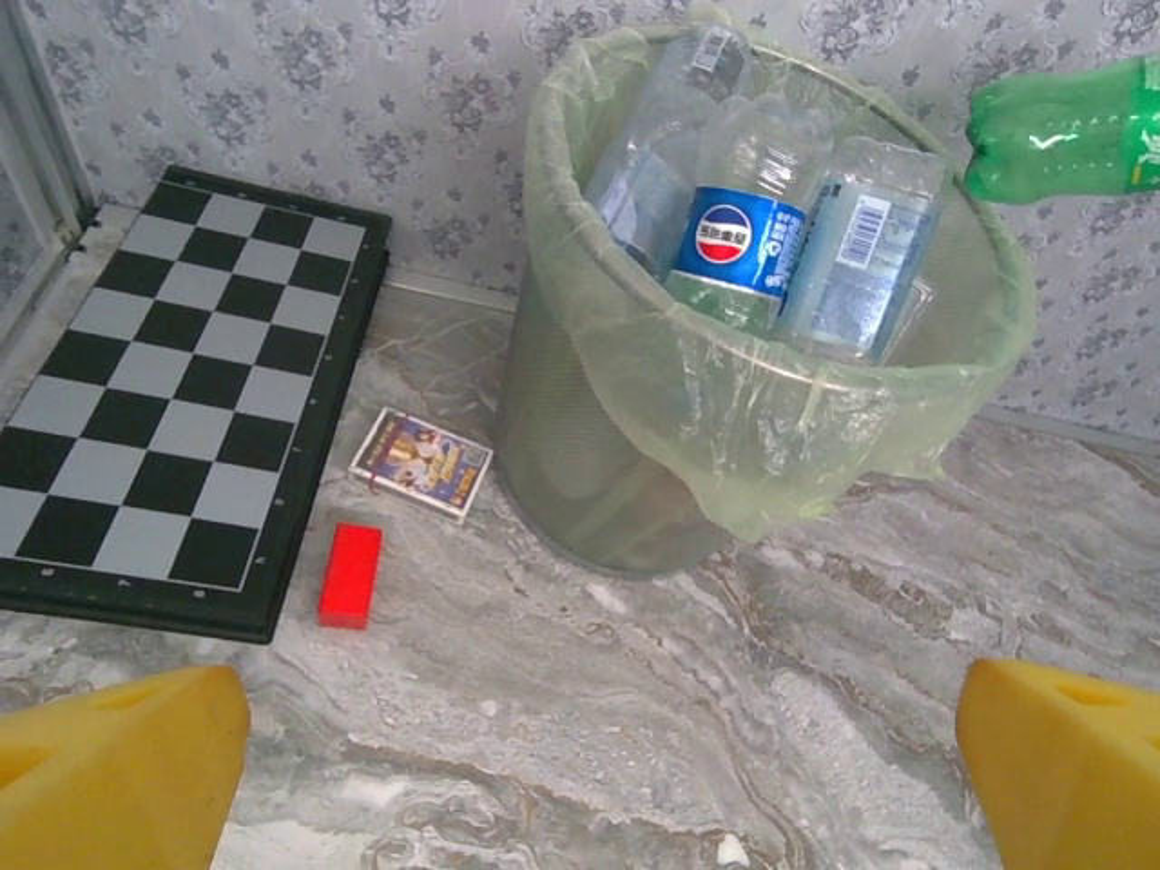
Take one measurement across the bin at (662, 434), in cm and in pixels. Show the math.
Actual size ≈ 21.5 cm
Opposite edges: (530, 245), (940, 454)
Apparent size = sqrt((940 - 530)^2 + (454 - 245)^2) = 460 px
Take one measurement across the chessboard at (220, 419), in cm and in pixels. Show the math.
Actual size ≈ 18.5 cm
Opposite edges: (44, 365), (326, 452)
Apparent size = sqrt((326 - 44)^2 + (452 - 365)^2) = 295 px
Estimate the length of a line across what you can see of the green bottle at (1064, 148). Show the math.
Actual size ≈ 5.7 cm
Opposite edges: (1058, 74), (1069, 195)
Apparent size = sqrt((1069 - 1058)^2 + (195 - 74)^2) = 121 px
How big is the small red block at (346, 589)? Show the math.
Actual size ≈ 6.3 cm
Opposite edges: (340, 625), (358, 527)
Apparent size = sqrt((358 - 340)^2 + (625 - 527)^2) = 100 px
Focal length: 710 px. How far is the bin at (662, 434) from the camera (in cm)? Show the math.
Depth = focal length * actual size / apparent size = 710 * 21.5 / 460 = 33.2 cm
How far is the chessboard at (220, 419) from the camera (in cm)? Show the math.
Depth = focal length * actual size / apparent size = 710 * 18.5 / 295 = 44.5 cm
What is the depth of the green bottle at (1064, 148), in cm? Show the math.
Depth = focal length * actual size / apparent size = 710 * 5.7 / 121 = 33.4 cm
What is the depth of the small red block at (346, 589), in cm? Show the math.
Depth = focal length * actual size / apparent size = 710 * 6.3 / 100 = 44.7 cm
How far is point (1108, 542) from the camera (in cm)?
69.4
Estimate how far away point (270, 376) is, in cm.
49.3
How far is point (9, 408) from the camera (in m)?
0.48
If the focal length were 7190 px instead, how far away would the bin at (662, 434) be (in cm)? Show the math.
Depth = focal length * actual size / apparent size = 7190 * 21.5 / 460 = 336.1 cm
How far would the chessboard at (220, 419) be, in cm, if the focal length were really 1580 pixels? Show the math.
Depth = focal length * actual size / apparent size = 1580 * 18.5 / 295 = 99.1 cm
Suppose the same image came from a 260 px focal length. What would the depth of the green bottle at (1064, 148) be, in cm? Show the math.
Depth = focal length * actual size / apparent size = 260 * 5.7 / 121 = 12.2 cm
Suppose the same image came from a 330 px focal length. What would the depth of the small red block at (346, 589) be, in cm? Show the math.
Depth = focal length * actual size / apparent size = 330 * 6.3 / 100 = 20.8 cm
